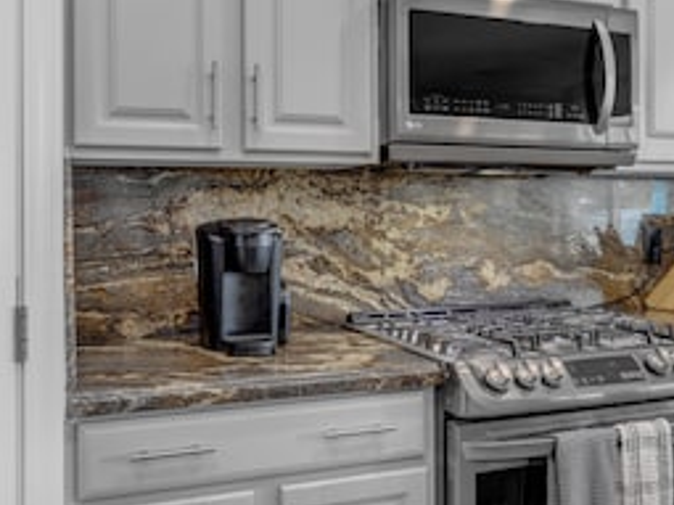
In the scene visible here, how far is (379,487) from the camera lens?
77.2 inches

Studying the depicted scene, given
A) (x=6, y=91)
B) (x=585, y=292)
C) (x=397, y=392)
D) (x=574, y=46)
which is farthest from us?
(x=585, y=292)

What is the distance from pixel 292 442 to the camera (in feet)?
6.20

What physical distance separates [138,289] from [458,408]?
3.18 ft

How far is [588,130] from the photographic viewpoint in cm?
246

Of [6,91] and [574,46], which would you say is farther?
[574,46]

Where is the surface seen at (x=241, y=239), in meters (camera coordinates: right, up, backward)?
(-0.22, 0.03, -2.08)

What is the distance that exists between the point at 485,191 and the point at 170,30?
120cm

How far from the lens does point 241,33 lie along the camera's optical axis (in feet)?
7.05

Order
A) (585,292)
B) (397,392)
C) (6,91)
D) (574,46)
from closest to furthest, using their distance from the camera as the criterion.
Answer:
1. (6,91)
2. (397,392)
3. (574,46)
4. (585,292)

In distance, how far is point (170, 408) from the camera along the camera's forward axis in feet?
5.87

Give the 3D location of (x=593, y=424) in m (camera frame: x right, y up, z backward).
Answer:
(0.60, -0.40, -2.07)

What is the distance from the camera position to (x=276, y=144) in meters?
2.19

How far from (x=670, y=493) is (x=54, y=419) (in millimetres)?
1435

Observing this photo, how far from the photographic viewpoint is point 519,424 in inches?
78.8

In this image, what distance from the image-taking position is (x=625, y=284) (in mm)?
3047

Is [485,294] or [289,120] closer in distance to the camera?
[289,120]

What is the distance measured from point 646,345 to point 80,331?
1469 millimetres

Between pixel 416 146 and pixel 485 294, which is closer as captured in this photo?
pixel 416 146

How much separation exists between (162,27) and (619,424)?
143cm

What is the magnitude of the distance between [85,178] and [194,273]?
0.39 m

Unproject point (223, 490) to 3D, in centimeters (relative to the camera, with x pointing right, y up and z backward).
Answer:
(-23, -49, -185)

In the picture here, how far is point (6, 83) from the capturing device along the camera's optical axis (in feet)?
5.14
